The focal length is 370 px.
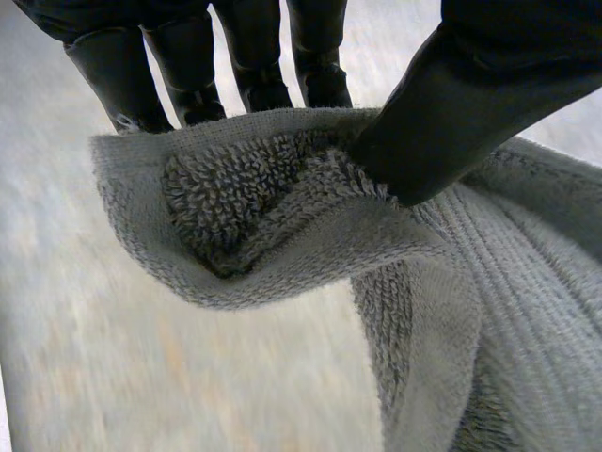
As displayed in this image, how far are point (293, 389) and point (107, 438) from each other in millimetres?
262

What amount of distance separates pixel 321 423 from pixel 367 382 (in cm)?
8.4

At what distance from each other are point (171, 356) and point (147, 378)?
0.145ft

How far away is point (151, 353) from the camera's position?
0.547m

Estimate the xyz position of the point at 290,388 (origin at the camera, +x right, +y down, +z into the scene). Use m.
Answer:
(-0.017, 0.225, 0.519)

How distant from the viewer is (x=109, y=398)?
1.718 ft

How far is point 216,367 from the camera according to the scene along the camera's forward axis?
53.4cm

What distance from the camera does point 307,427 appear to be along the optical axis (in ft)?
1.627

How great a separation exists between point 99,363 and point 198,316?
15.8 cm

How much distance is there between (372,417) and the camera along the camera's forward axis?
0.502m

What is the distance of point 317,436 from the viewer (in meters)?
0.491

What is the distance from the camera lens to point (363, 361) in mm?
535

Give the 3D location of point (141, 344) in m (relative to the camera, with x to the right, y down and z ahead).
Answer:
(-0.242, 0.174, 0.555)

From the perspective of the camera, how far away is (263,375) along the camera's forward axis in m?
0.527

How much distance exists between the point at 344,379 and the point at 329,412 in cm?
4.8

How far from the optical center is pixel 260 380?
0.523m

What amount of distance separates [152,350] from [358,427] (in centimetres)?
31.6

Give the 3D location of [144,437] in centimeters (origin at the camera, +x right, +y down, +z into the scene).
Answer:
(-21.5, 28.4, 49.8)
